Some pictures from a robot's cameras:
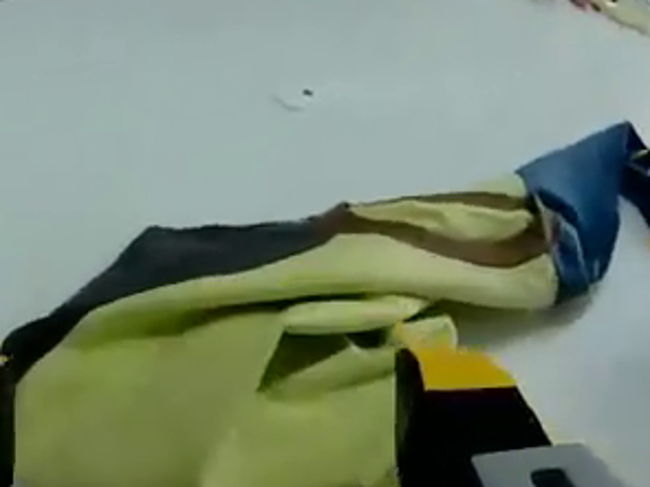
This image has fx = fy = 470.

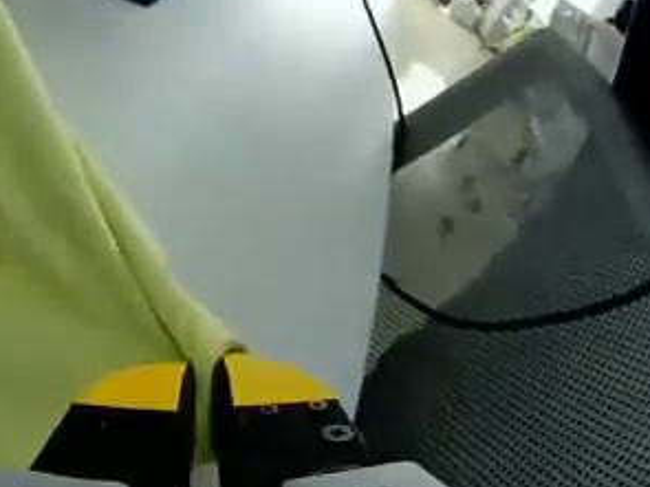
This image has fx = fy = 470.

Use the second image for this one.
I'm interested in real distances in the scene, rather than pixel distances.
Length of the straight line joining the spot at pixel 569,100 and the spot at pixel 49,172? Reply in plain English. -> The spot at pixel 569,100 and the spot at pixel 49,172 sit about 334 millimeters from each other.
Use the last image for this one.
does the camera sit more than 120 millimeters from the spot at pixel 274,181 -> yes
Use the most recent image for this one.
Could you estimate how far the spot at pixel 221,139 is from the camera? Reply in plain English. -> From the look of it, the spot at pixel 221,139 is 271 millimeters from the camera.
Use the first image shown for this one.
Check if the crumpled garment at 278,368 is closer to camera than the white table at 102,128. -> yes
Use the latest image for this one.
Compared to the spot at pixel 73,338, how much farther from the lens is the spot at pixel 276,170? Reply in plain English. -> Along the optical axis, the spot at pixel 276,170 is offset behind the spot at pixel 73,338 by 142 millimeters.
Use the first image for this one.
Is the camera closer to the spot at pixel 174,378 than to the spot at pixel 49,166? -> yes
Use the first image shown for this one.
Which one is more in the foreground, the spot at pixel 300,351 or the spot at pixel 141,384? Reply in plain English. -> Comparing the spot at pixel 300,351 and the spot at pixel 141,384, the smaller distance from the camera belongs to the spot at pixel 141,384.
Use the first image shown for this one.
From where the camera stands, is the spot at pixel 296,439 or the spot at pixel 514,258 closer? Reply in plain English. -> In the depth comparison of the spot at pixel 296,439 and the spot at pixel 514,258, the closer one is the spot at pixel 296,439.
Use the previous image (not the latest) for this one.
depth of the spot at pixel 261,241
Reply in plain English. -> From the look of it, the spot at pixel 261,241 is 244 millimeters from the camera.
